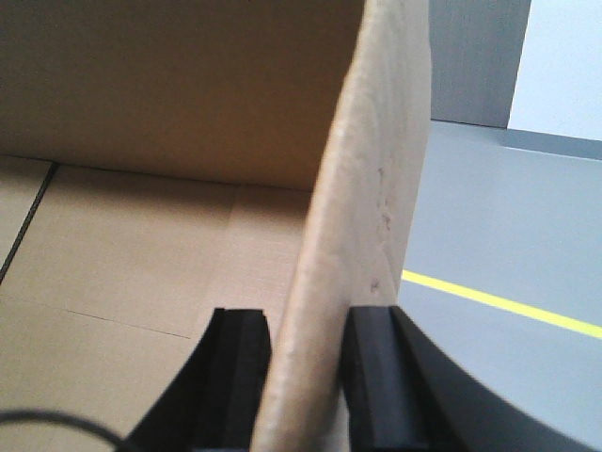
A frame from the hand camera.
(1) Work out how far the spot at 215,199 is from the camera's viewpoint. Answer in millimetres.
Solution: 371
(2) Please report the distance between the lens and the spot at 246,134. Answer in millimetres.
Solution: 282
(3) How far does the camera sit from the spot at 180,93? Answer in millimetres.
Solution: 252
